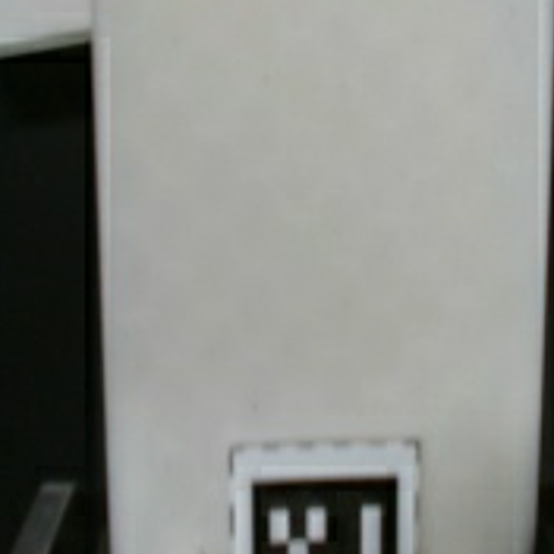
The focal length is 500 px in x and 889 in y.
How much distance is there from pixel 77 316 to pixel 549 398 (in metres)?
0.229

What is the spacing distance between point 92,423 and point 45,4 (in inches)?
4.27

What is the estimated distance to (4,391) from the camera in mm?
236

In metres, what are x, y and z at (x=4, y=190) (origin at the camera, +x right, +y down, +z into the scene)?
(-0.121, -0.022, 0.226)

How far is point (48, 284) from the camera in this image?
23.2 cm

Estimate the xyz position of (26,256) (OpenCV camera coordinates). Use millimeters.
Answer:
(-113, -5, 230)

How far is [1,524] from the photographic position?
0.243m

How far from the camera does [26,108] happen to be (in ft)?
0.731

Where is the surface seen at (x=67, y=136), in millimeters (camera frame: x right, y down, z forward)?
(-93, -35, 225)

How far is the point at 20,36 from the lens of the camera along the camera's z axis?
193 millimetres

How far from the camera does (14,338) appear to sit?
9.20 inches

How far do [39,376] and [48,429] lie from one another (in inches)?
0.60

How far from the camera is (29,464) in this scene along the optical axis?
9.47 inches

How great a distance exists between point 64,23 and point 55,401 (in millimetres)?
101

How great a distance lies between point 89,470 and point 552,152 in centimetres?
23.6

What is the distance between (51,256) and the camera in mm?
230

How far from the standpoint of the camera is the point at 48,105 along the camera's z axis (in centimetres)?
22.3
